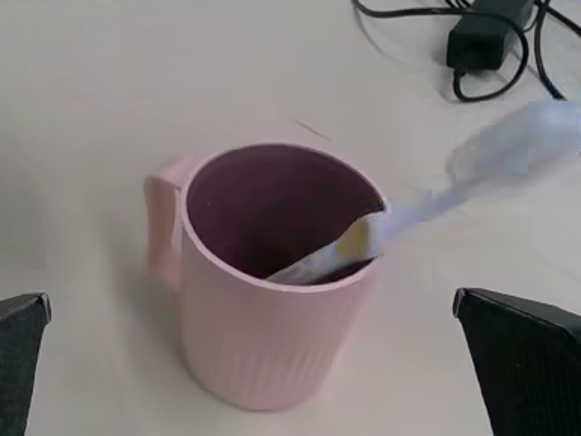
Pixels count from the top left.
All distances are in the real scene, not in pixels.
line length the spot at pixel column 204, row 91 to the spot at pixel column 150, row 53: 68 millimeters
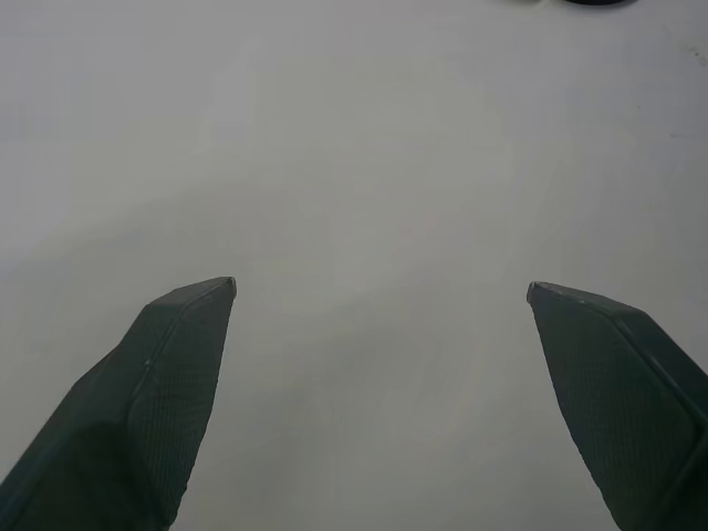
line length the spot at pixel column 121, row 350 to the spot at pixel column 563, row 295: 80 millimeters
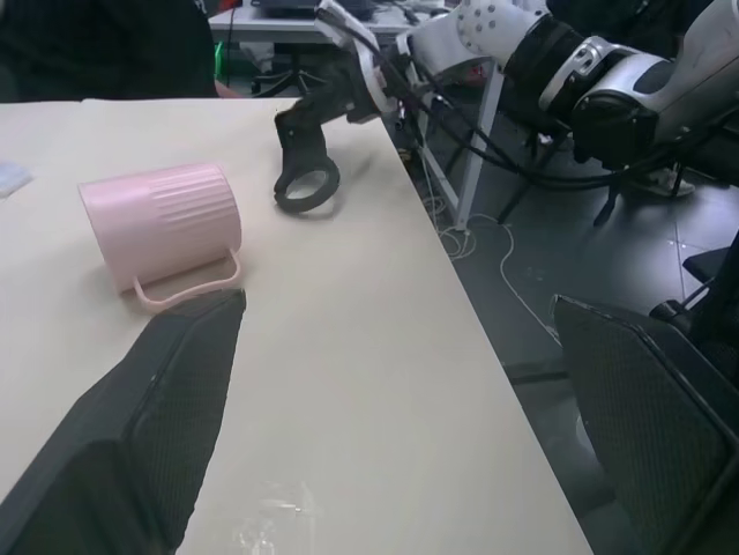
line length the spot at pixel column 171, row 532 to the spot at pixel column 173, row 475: 9 millimeters
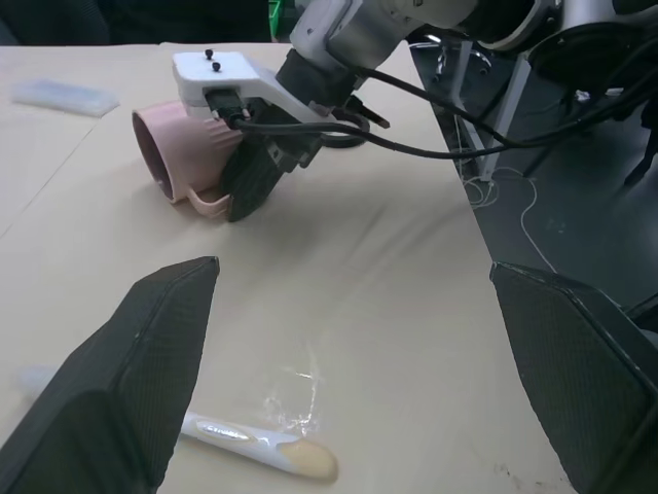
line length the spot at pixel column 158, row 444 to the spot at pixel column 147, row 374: 14 millimeters
